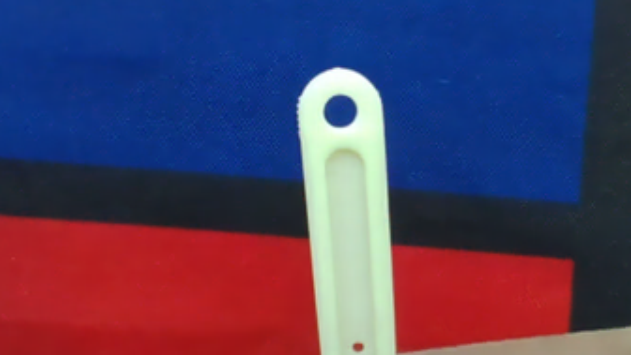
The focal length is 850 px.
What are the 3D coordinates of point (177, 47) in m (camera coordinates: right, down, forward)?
(-0.049, -0.046, 0.305)

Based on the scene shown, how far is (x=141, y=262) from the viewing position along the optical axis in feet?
1.003

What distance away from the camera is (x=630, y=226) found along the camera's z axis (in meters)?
0.295

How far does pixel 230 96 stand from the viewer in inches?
11.96

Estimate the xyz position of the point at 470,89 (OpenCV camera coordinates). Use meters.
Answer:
(0.055, -0.031, 0.298)

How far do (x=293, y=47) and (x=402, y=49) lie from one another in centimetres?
3.9

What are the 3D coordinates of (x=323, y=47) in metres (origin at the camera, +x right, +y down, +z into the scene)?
(0.003, -0.046, 0.302)

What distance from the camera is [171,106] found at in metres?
0.305

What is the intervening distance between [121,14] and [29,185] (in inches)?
2.69

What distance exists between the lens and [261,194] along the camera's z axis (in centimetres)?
30.3

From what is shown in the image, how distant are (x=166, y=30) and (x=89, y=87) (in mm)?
34

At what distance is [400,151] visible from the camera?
0.985 feet

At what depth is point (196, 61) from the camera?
0.304 meters

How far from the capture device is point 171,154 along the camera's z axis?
1.001 ft

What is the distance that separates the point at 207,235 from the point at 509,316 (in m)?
0.111

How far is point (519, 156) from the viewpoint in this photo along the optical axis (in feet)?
0.976

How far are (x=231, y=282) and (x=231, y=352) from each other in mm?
24

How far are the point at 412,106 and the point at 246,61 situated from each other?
0.200 feet
